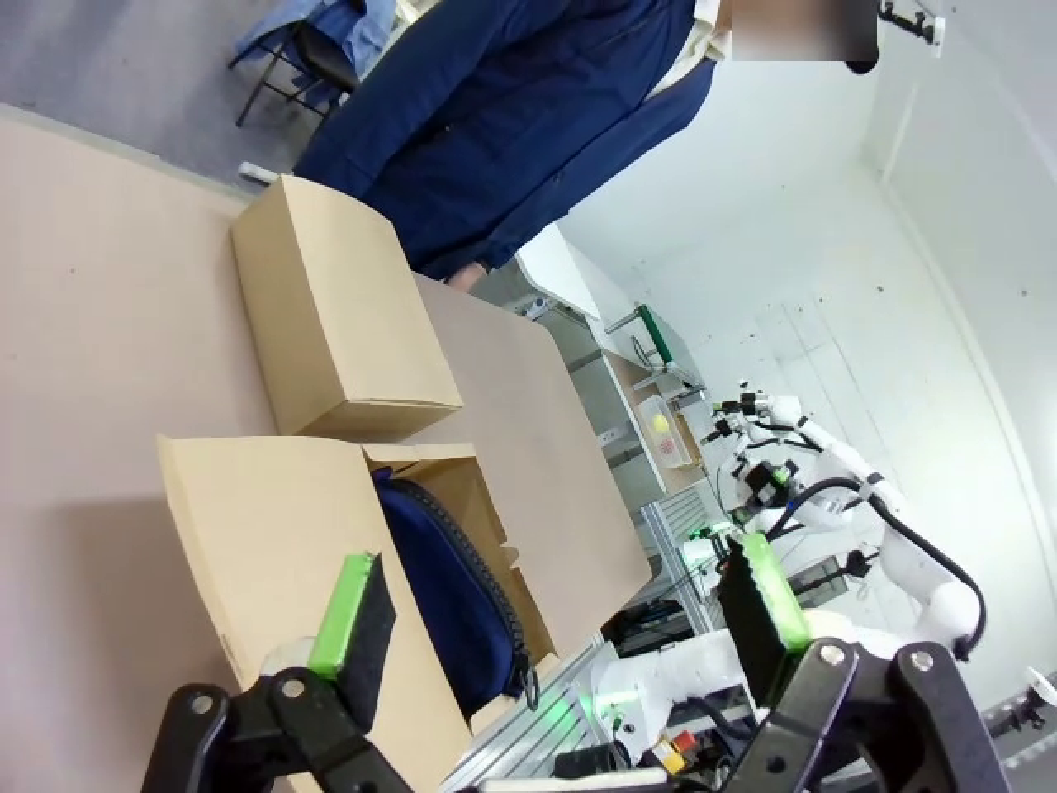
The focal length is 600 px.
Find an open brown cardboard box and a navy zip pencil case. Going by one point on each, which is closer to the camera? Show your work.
Open brown cardboard box: at (289, 547), depth ≈ 32.4 cm
Navy zip pencil case: at (448, 585), depth ≈ 46.1 cm
Compare the depths: 32.4 < 46.1
Answer: open brown cardboard box
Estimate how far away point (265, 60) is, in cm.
211.4
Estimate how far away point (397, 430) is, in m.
0.60
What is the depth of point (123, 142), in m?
1.29
